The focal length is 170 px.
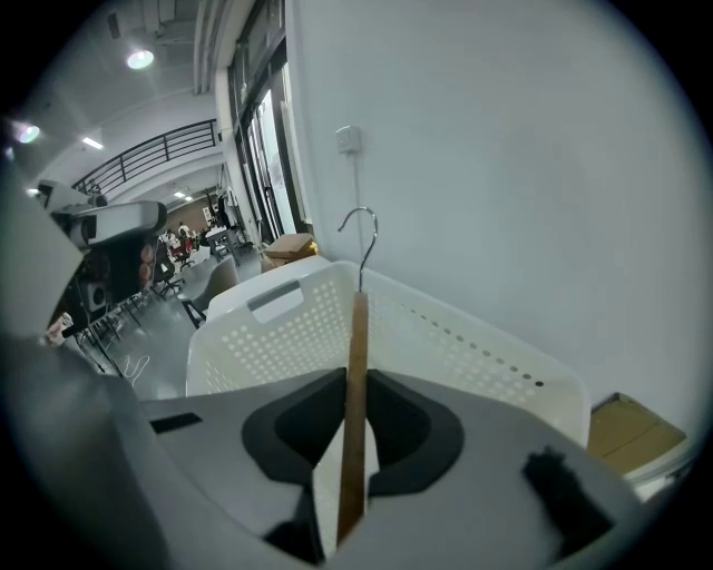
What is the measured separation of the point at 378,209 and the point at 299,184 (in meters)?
1.449

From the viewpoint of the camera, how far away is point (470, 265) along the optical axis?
409mm

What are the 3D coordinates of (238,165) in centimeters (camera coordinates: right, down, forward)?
(-253.8, -257.0, 265.2)

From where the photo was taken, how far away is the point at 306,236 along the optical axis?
1008mm

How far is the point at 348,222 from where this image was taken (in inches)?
28.36

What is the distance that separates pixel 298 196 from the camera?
1.631 meters

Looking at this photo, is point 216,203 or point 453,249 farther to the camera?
point 216,203

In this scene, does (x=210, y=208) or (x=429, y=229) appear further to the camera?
(x=210, y=208)

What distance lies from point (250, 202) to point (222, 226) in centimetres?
79.6

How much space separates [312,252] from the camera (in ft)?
3.345

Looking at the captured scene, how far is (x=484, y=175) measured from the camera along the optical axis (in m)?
0.284

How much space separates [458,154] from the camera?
30.0 cm

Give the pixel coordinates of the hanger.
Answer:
[357, 356]

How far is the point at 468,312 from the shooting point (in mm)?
471

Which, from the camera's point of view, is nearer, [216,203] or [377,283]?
[377,283]

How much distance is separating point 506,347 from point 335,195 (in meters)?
0.774

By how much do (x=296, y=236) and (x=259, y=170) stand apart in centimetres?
195.9

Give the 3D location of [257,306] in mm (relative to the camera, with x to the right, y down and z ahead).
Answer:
(-147, 30, 223)
